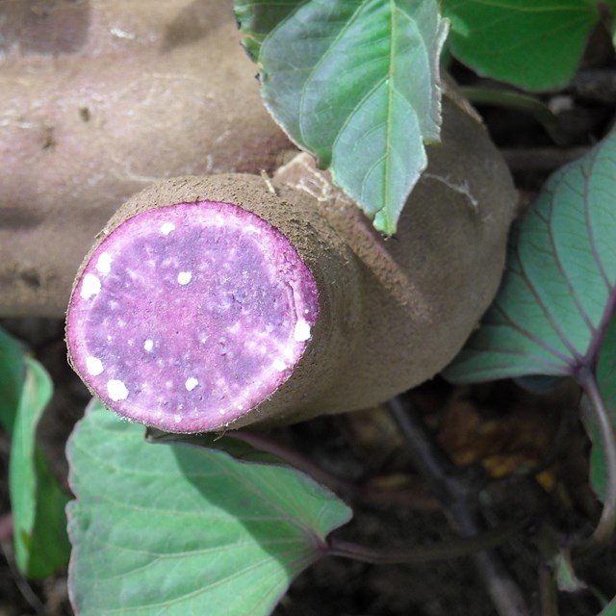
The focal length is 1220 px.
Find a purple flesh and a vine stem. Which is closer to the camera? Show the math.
Purple flesh: at (190, 315), depth ≈ 28.4 cm
Vine stem: at (423, 551), depth ≈ 37.5 cm
Compare the depths: 28.4 < 37.5
Closer: purple flesh
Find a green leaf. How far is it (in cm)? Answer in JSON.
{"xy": [186, 525], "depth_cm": 36.1}
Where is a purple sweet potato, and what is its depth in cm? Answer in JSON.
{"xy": [286, 289], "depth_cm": 28.2}
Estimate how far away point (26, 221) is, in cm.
34.9
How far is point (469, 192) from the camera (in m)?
0.342
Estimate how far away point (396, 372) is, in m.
0.343
